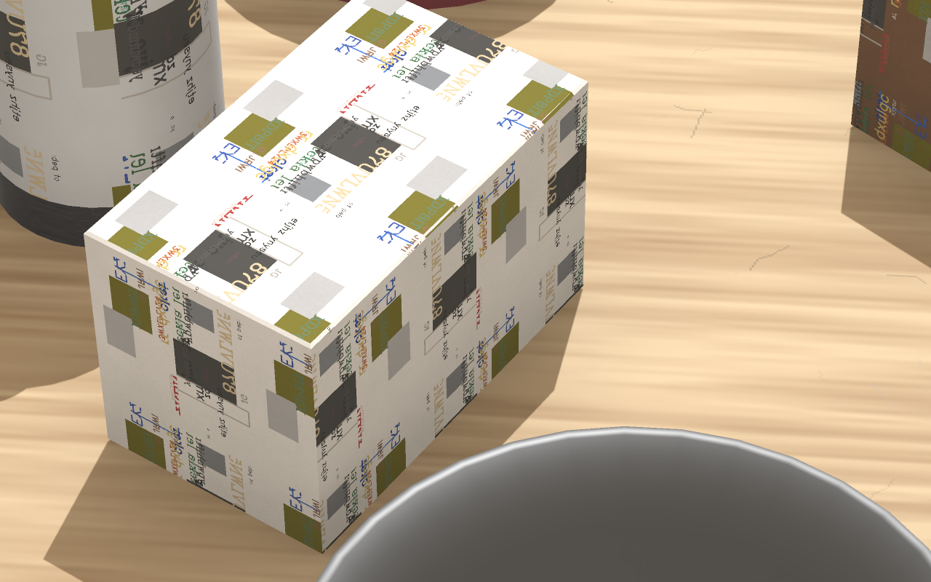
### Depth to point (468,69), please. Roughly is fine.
840 millimeters

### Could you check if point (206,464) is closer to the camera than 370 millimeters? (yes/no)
no

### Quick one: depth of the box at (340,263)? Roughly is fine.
789 millimeters

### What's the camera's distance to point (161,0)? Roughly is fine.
850 millimeters

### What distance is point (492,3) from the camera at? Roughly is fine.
975 millimeters

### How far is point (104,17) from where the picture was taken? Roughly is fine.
845 millimeters

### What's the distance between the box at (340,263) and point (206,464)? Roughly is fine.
72 millimeters

